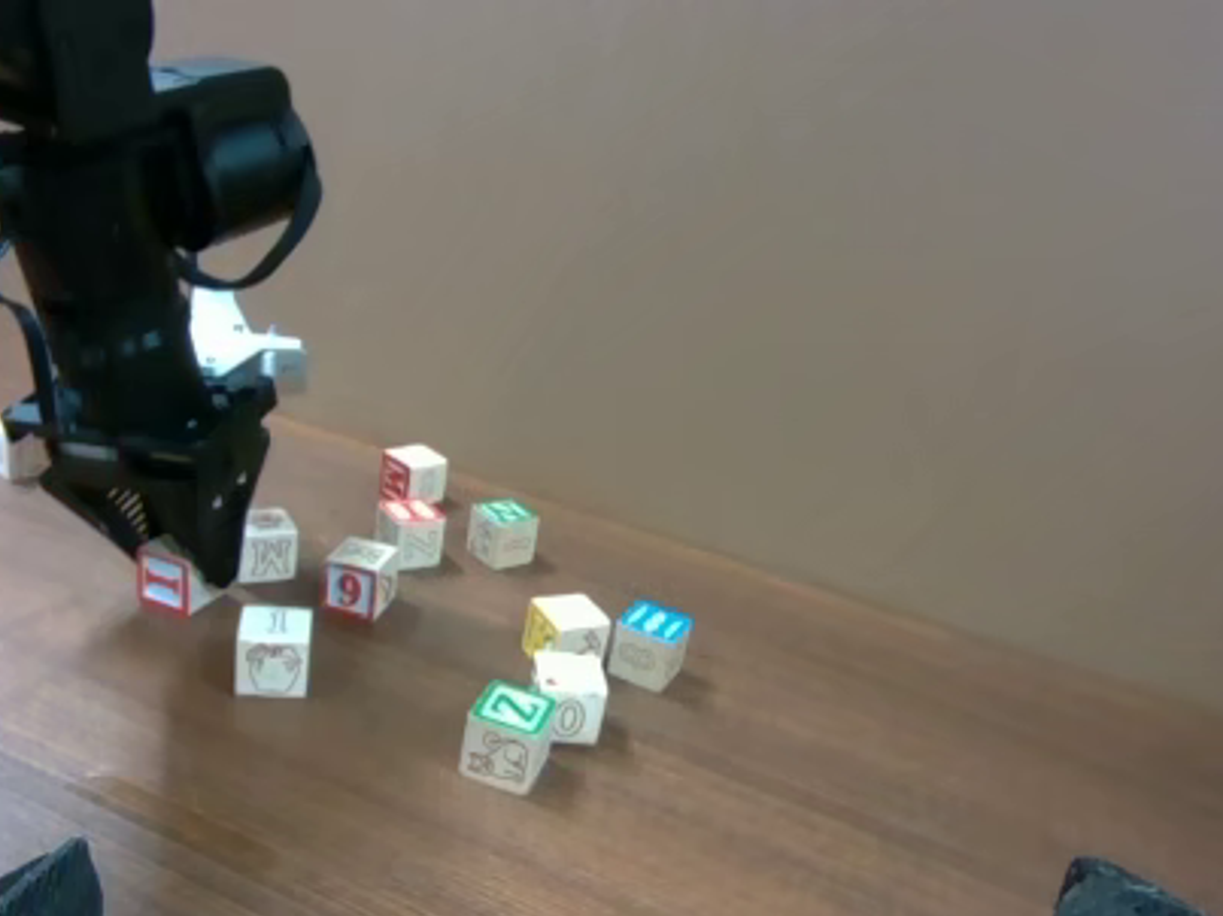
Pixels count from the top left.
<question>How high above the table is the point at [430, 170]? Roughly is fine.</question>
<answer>20 centimetres</answer>
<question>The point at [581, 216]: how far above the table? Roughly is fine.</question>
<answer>19 centimetres</answer>
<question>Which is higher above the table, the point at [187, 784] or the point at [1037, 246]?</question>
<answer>the point at [1037, 246]</answer>
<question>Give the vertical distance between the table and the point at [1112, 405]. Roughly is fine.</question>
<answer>16 centimetres</answer>
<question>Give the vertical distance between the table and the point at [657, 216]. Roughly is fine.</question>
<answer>20 centimetres</answer>
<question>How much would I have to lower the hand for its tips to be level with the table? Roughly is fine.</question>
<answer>19 centimetres</answer>
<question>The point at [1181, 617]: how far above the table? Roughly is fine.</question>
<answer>5 centimetres</answer>
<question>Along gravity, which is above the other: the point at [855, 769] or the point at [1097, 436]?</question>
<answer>the point at [1097, 436]</answer>
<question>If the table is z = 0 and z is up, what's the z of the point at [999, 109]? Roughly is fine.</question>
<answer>29 centimetres</answer>
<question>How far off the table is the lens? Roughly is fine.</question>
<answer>26 centimetres</answer>
